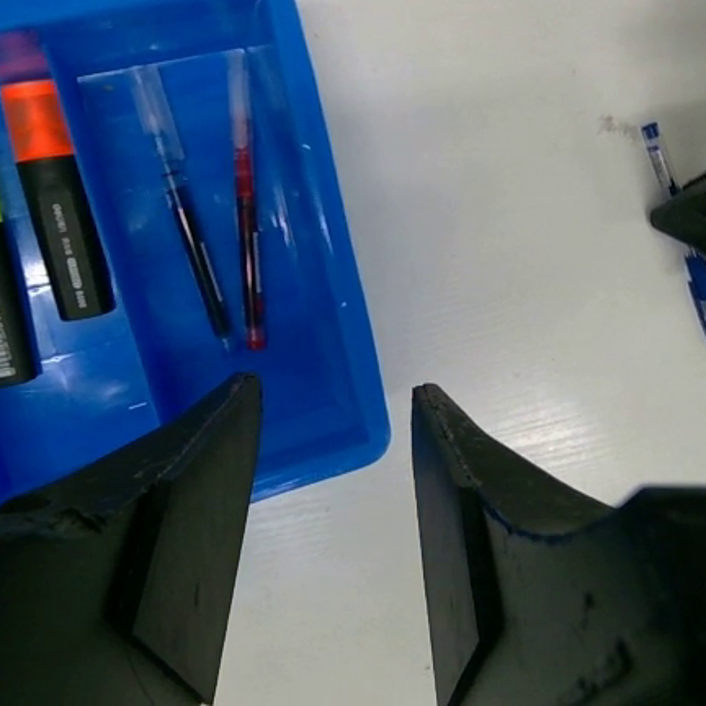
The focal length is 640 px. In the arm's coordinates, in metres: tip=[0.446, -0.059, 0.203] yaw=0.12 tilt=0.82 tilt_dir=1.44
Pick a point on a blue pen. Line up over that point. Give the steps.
Blue pen: at (701, 281)
Where the gripper would land: (256, 318)
Offset right in the picture: about 0.268 m
Offset up in the picture: about 0.019 m
Picture right, in the arm's axes = (cos(yaw), sin(yaw)) = (cos(0.12), sin(0.12)) = (0.993, 0.120)
Picture up, in the arm's axes = (-sin(yaw), cos(yaw)) = (-0.120, 0.993)
Move = offset right * picture right + offset up * picture up = 0.268 * (0.993, 0.120) + 0.019 * (-0.120, 0.993) = (0.264, 0.051) m
Goal = tip + move = (0.446, -0.059) + (0.264, 0.051) = (0.710, -0.008) m
Length of the move = sqrt(0.264^2 + 0.051^2) = 0.269 m
Lined up before the move (within 0.02 m)? 0.269 >= 0.02, so no
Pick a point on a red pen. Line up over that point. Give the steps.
Red pen: at (236, 59)
Where the gripper would land: (256, 318)
Offset right in the picture: about -0.010 m
Offset up in the picture: about 0.124 m
Picture right, in the arm's axes = (cos(yaw), sin(yaw)) = (cos(0.12), sin(0.12)) = (0.993, 0.120)
Picture up, in the arm's axes = (-sin(yaw), cos(yaw)) = (-0.120, 0.993)
Move = offset right * picture right + offset up * picture up = -0.010 * (0.993, 0.120) + 0.124 * (-0.120, 0.993) = (-0.025, 0.122) m
Goal = tip + move = (0.446, -0.059) + (-0.025, 0.122) = (0.421, 0.063) m
Length of the move = sqrt((-0.025)^2 + 0.122^2) = 0.125 m
Lined up before the move (within 0.02 m)? 0.125 >= 0.02, so no
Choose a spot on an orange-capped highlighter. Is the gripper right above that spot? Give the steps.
Orange-capped highlighter: at (43, 151)
Where the gripper would land: (256, 318)
Offset right in the picture: about -0.094 m
Offset up in the picture: about 0.076 m
Picture right, in the arm's axes = (cos(yaw), sin(yaw)) = (cos(0.12), sin(0.12)) = (0.993, 0.120)
Picture up, in the arm's axes = (-sin(yaw), cos(yaw)) = (-0.120, 0.993)
Move = offset right * picture right + offset up * picture up = -0.094 * (0.993, 0.120) + 0.076 * (-0.120, 0.993) = (-0.102, 0.064) m
Goal = tip + move = (0.446, -0.059) + (-0.102, 0.064) = (0.344, 0.005) m
Length of the move = sqrt((-0.102)^2 + 0.064^2) = 0.120 m
Lined up (within 0.02 m)? 0.120 >= 0.02, so no
